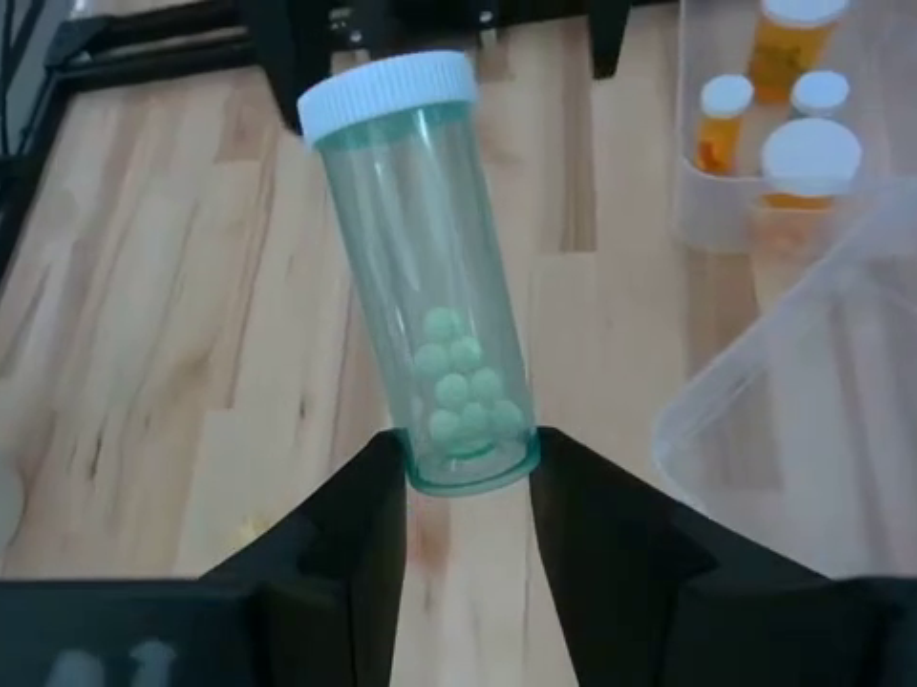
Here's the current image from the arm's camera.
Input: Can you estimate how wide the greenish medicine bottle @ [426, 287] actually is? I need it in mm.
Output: 23 millimeters
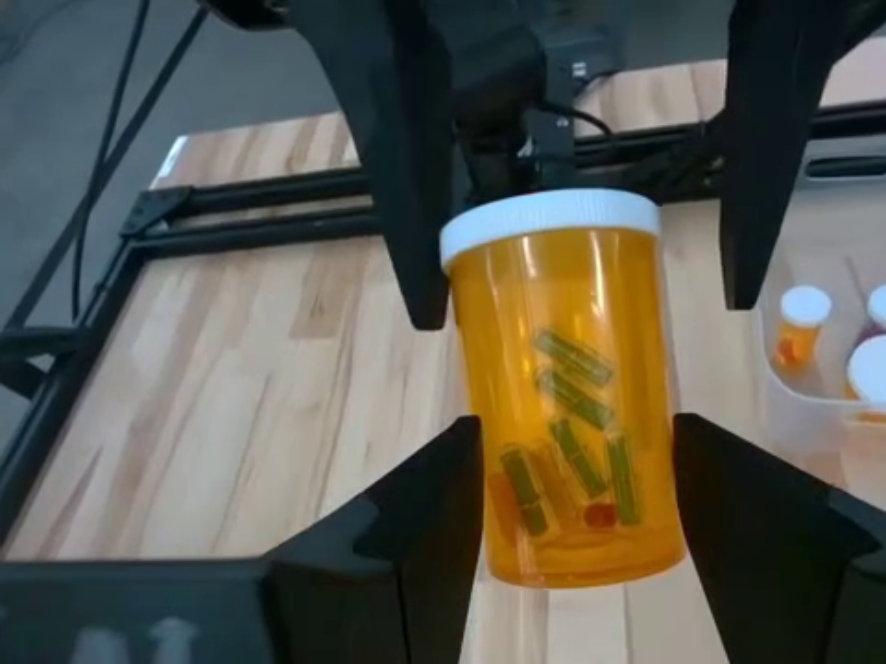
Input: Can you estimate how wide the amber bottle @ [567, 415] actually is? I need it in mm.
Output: 36 millimeters
